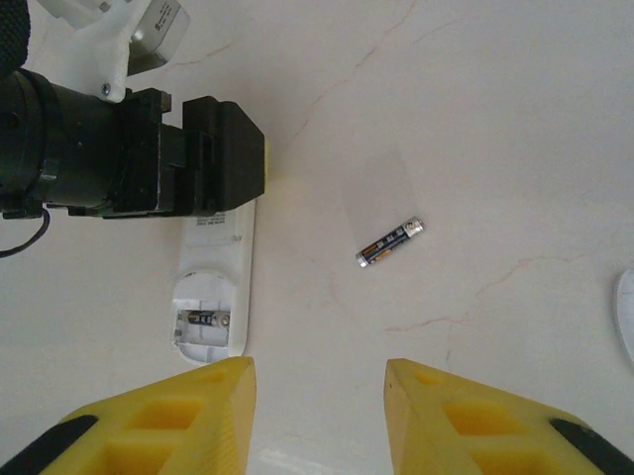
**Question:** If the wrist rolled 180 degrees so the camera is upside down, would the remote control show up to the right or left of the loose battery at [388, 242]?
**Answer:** Right

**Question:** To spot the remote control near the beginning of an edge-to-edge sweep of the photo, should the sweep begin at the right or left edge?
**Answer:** Left

